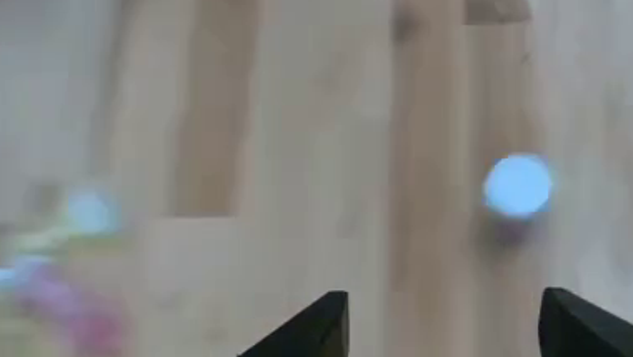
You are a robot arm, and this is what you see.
Which one is more distant from the lens: the surface at 292,15 or the surface at 425,174? Tell me briefly.
Answer: The surface at 292,15.
Which one is more distant from the lens: the surface at 100,22 or the surface at 89,226? Tell me briefly.
Answer: The surface at 100,22.
If I'm looking through this camera, how far away is the surface at 10,52, in mm? Tell me briefly.
Answer: Somewhere near 415 millimetres.
Tell me how far into the scene the surface at 169,80 sits, measured from the camera. (in mm) Tell me briefly.
Answer: 366 millimetres from the camera.
Is distance camera to the surface at 10,194 smaller than 630 millimetres? (yes/no)
Answer: Yes.
